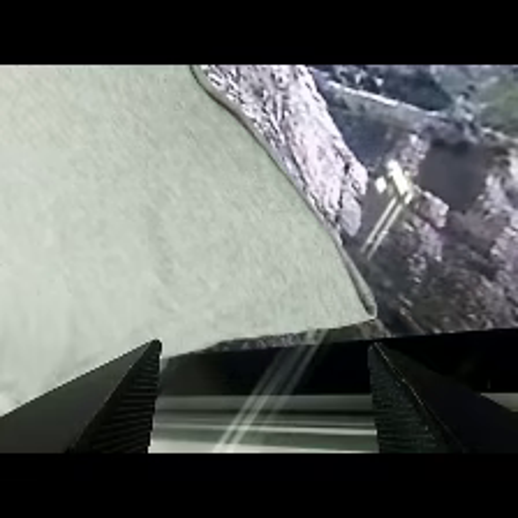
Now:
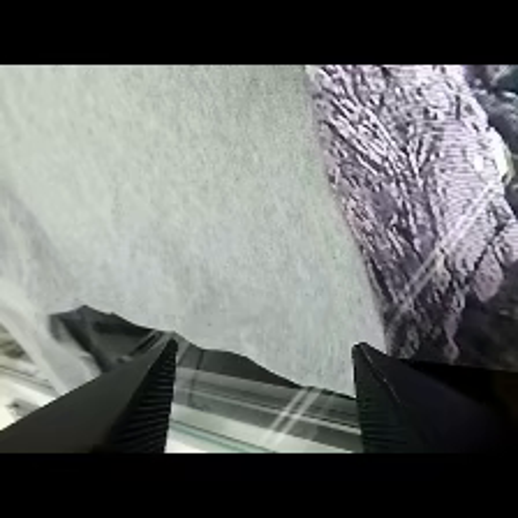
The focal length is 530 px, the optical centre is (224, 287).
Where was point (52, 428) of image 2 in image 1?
on the gripper
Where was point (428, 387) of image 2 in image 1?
on the gripper
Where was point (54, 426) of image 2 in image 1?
on the gripper
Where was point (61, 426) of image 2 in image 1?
on the gripper
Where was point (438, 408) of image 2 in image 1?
on the gripper
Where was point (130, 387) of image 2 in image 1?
on the gripper
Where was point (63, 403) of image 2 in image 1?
on the gripper
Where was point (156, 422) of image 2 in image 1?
on the gripper
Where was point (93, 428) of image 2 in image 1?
on the gripper
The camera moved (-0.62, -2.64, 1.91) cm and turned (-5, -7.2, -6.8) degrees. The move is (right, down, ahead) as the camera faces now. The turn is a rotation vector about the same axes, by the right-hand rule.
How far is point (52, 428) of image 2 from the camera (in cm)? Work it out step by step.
In image 1: it moves with the camera, so can't triangulate
Estimated depth ≈ 11.2 cm
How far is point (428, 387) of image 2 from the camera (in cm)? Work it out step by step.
In image 1: it moves with the camera, so can't triangulate
Estimated depth ≈ 13.6 cm
